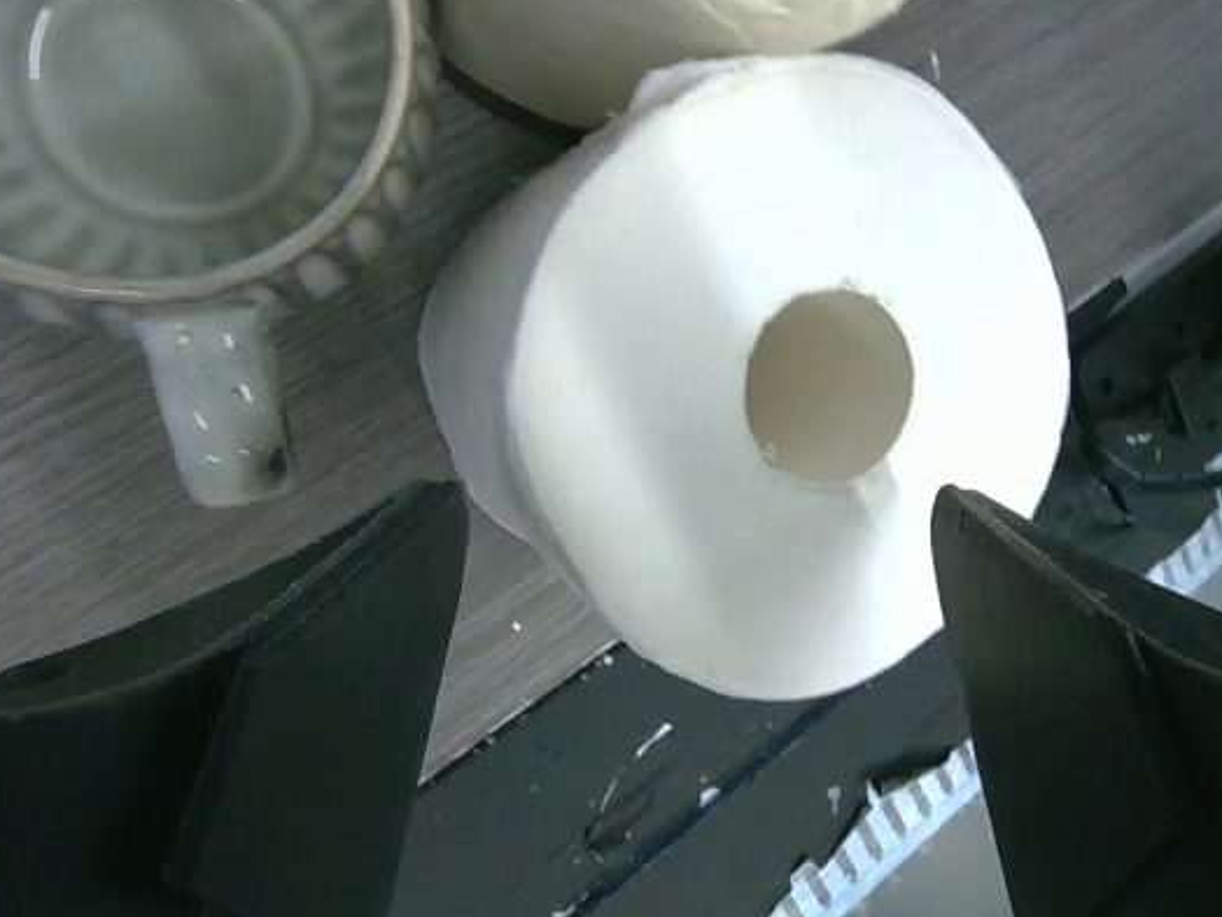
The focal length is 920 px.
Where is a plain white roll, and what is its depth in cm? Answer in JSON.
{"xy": [719, 351], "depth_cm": 14.9}
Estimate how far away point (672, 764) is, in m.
0.264
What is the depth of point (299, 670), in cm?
9.0
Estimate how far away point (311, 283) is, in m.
0.156
